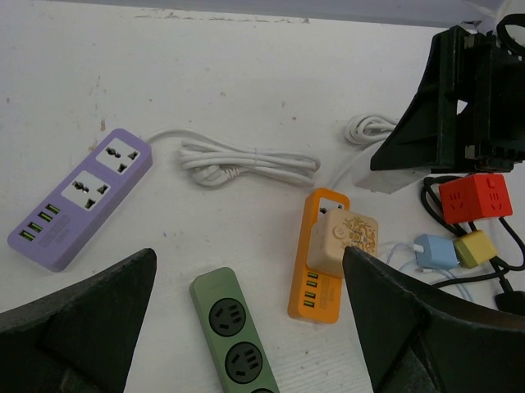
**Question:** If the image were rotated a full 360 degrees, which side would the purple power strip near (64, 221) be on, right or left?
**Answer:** Left.

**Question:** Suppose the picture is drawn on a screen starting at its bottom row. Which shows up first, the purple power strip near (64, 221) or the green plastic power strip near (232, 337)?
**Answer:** The green plastic power strip.

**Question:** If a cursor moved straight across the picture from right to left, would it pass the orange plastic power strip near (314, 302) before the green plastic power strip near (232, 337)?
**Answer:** Yes.

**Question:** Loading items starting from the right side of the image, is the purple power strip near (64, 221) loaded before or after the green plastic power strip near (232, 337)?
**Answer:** After.

